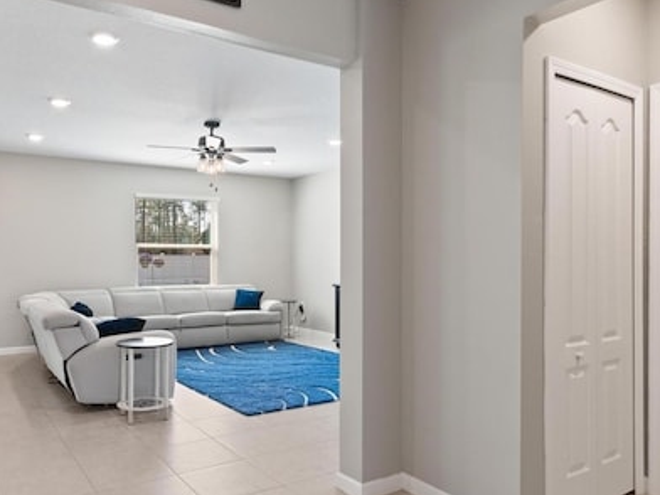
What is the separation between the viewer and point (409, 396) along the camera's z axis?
3.03m

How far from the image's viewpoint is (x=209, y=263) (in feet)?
28.6

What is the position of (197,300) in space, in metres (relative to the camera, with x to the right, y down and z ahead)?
(-1.98, 0.79, 7.86)

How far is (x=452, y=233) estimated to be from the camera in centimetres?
284

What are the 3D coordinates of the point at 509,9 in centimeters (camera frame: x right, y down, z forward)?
(80, -108, 261)

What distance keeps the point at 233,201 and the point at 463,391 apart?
657cm

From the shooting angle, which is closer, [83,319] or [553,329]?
[553,329]

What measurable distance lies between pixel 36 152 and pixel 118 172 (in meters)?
1.17

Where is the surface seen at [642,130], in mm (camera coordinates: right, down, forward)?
(1671, -631, 3206)

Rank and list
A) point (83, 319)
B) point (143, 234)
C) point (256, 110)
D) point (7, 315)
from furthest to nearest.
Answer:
point (143, 234) > point (7, 315) > point (256, 110) > point (83, 319)

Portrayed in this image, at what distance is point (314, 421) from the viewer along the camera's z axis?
427 centimetres

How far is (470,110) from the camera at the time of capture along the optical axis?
2753 mm

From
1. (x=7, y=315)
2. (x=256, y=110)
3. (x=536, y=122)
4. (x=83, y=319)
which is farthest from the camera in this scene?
(x=7, y=315)

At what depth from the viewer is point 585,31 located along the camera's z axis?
290 cm

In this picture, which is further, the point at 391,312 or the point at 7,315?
the point at 7,315

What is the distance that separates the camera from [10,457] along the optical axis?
10.6ft

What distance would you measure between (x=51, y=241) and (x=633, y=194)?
6.64m

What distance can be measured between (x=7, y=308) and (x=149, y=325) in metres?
1.85

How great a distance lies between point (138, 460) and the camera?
10.9ft

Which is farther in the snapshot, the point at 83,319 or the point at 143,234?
the point at 143,234

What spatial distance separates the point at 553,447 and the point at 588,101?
66.1 inches

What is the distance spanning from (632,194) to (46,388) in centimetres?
505

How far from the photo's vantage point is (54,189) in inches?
277
